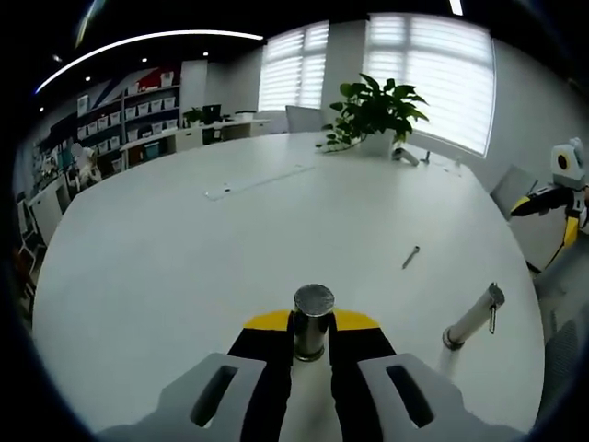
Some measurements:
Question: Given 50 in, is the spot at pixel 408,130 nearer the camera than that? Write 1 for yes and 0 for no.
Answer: 1

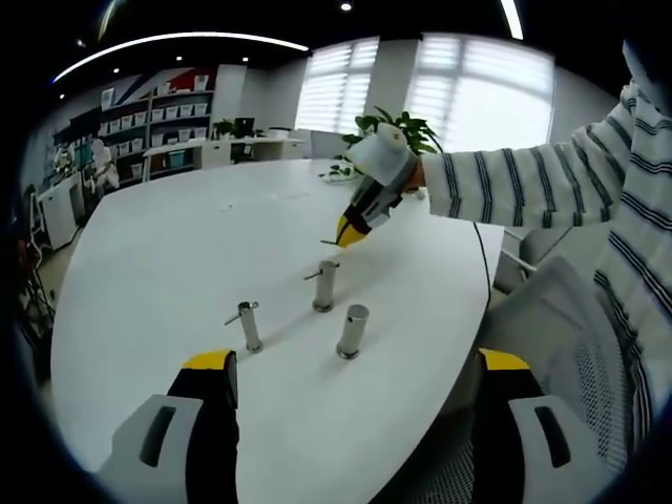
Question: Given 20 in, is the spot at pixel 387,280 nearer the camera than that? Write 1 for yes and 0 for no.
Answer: 1

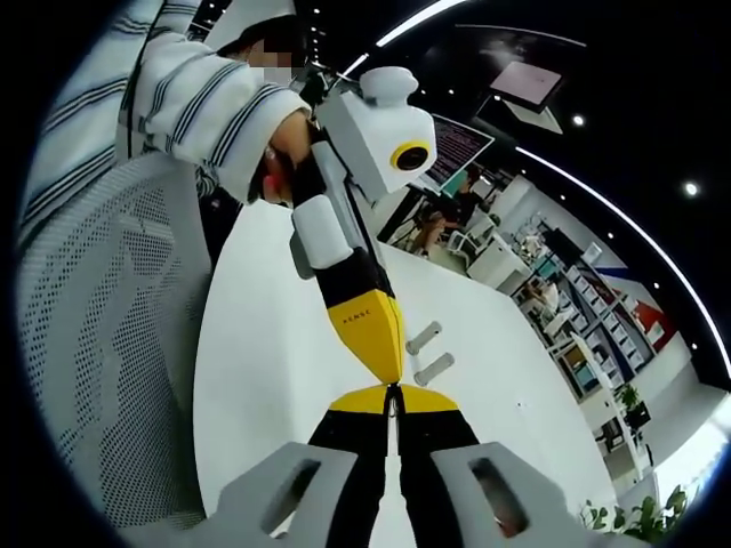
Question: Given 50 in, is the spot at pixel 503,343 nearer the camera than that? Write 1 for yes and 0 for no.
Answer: 1

